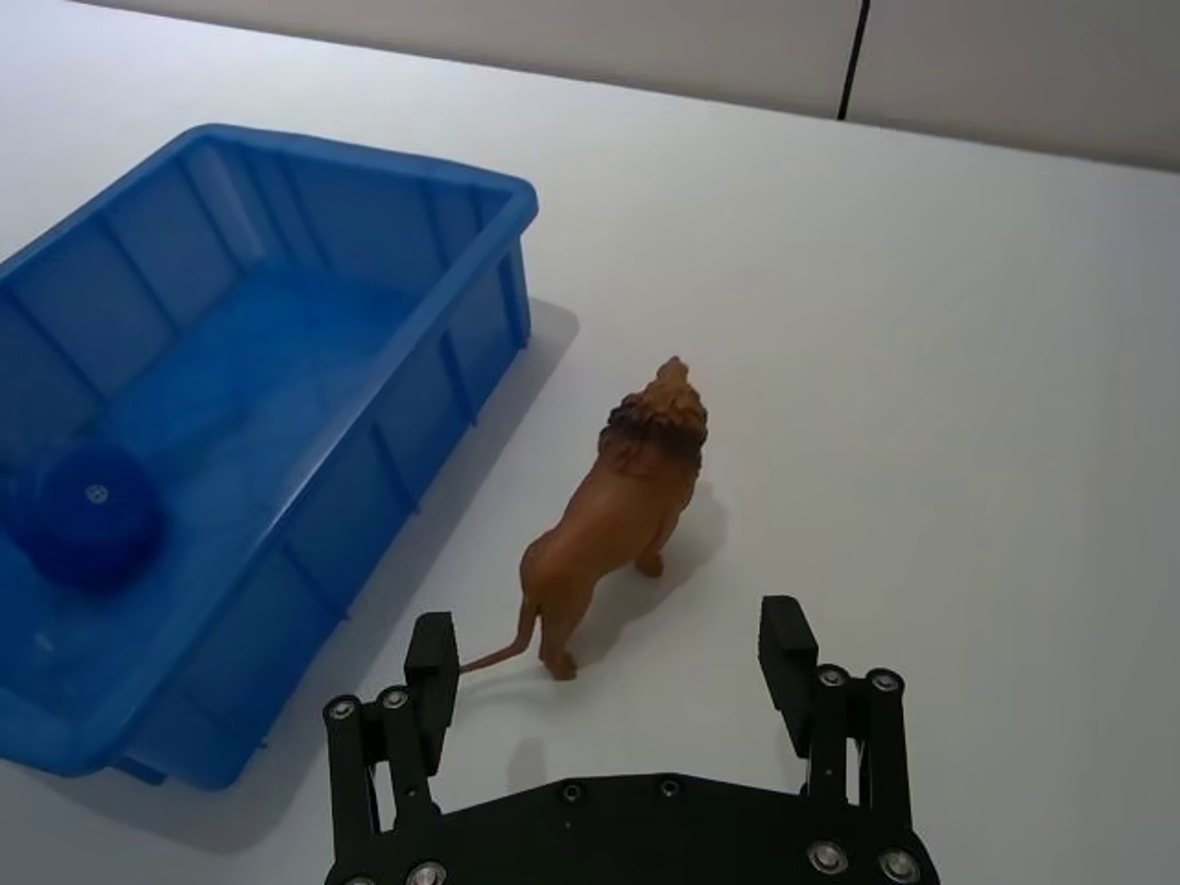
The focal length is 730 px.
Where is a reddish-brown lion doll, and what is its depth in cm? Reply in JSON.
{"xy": [609, 519], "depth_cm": 22.3}
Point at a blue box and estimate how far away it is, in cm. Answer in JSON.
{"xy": [371, 155], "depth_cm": 31.2}
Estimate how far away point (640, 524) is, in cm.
22.6
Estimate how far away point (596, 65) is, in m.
0.496
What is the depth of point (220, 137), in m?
0.329
